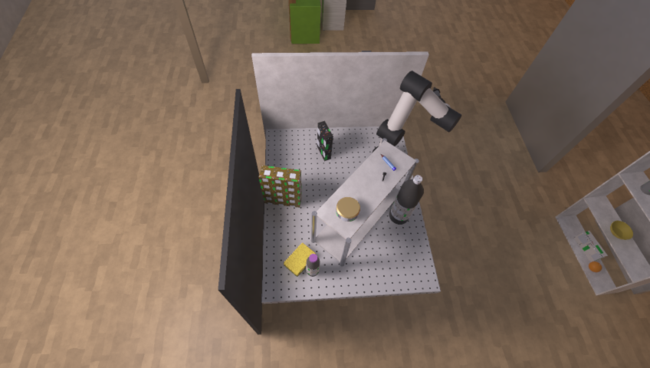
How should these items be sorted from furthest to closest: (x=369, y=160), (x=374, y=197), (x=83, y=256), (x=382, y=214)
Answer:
1. (x=83, y=256)
2. (x=382, y=214)
3. (x=369, y=160)
4. (x=374, y=197)

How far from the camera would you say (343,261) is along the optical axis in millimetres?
1330

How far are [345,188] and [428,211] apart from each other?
51.83 inches

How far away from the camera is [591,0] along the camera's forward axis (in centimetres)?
209.7

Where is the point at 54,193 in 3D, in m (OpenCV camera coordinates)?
(-1.857, 0.066, 2.345)

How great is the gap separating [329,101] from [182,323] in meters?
1.497

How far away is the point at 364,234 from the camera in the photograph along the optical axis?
4.770 feet

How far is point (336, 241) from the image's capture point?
1.430 m

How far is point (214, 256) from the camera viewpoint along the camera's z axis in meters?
2.168

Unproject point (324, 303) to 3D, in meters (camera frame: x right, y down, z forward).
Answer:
(-0.002, 0.720, 2.049)

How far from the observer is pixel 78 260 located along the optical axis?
2.117 meters

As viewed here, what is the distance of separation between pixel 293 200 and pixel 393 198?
453 millimetres

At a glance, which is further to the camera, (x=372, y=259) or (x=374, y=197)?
(x=372, y=259)

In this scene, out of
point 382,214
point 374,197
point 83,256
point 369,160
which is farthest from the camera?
point 83,256

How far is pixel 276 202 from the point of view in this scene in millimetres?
1496

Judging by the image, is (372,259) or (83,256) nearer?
(372,259)

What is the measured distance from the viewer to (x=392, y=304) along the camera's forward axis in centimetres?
206.4

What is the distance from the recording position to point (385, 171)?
1.323 metres

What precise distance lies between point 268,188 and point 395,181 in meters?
0.513

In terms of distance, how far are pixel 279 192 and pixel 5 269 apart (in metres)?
1.926

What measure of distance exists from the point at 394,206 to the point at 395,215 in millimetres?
47

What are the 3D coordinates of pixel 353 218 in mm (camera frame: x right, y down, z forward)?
(100, 118, 1184)
